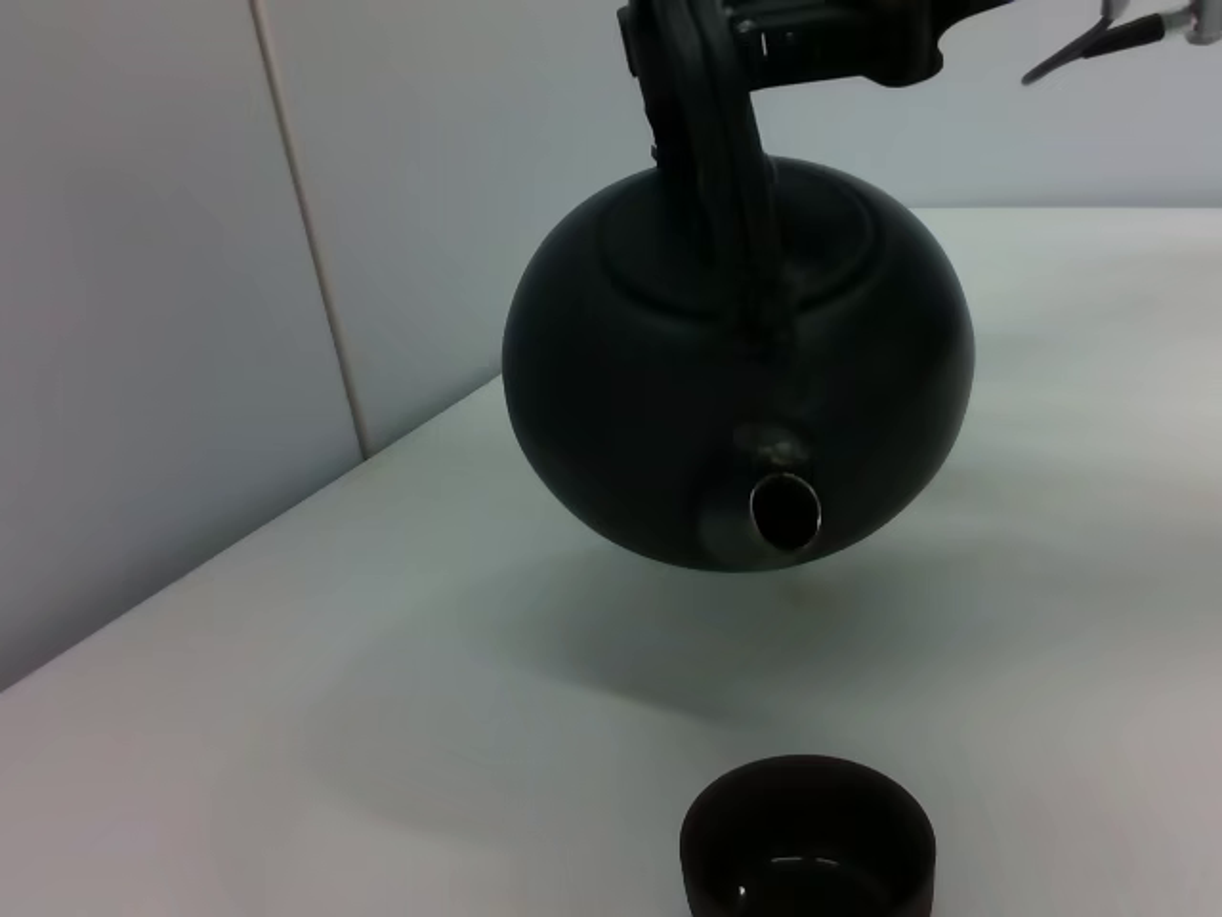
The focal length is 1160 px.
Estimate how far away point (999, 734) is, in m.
0.299
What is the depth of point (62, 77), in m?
0.387
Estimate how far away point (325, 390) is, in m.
0.503
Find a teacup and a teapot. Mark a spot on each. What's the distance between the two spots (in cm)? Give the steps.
Teacup: pixel (812, 841), depth: about 25.9 cm
Teapot: pixel (745, 365), depth: about 25.5 cm
Gap across the image: about 10.6 cm
Depth gap = 25.9 - 25.5 = 0.4 cm
Straight-line distance = sqrt(gap across the image^2 + depth gap^2) = sqrt(10.6^2 + 0.4^2) = 10.6 cm
